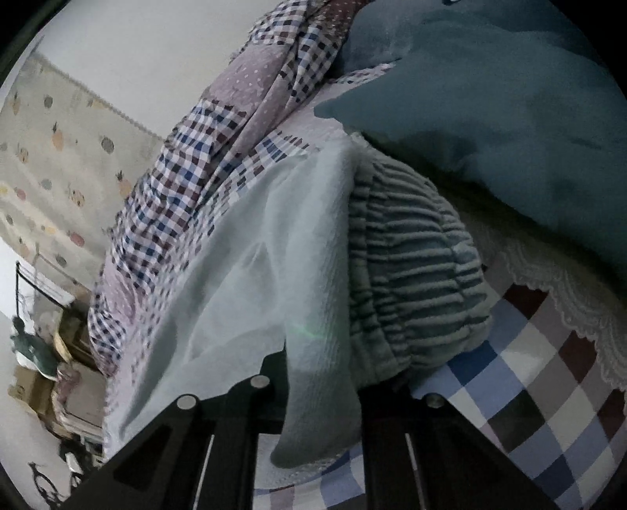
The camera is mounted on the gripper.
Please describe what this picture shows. A black two-fingered gripper is positioned at a pale grey piece of fabric with a ribbed, gathered section, which lies on a bed with checked bedding and teal-blue pillow-like fabric.
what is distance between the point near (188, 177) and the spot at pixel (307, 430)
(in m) about 0.701 m
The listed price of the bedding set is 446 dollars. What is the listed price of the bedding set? The listed price of the bedding set is 446 dollars.
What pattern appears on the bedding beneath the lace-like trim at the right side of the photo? A checked pattern
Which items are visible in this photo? The photo shows a pale grey fabric item with a gathered section, black gripper fingers, checked bedding, teal-blue pillow-like fabric, a patterned curtain or cloth, and assorted objects in the background.
